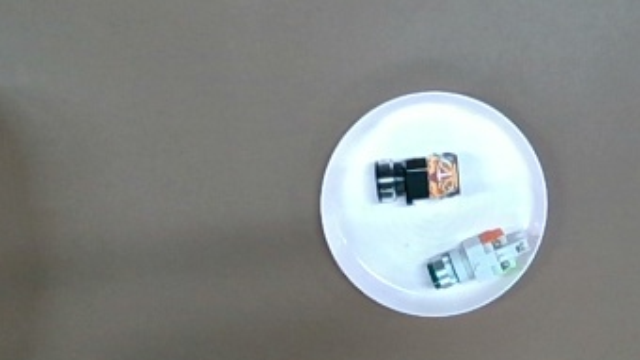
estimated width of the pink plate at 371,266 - 0.19 m
